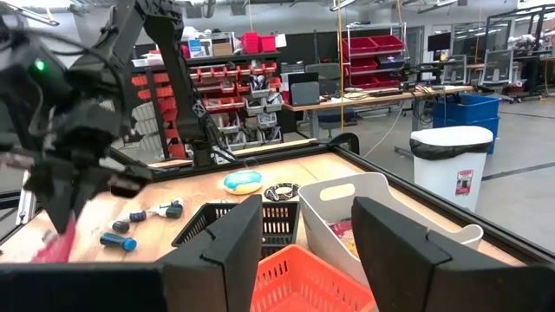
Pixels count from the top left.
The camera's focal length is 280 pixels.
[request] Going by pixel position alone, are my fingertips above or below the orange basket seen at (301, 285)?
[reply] above
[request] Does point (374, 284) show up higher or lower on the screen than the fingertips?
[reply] lower
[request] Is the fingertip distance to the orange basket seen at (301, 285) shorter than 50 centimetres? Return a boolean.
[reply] true
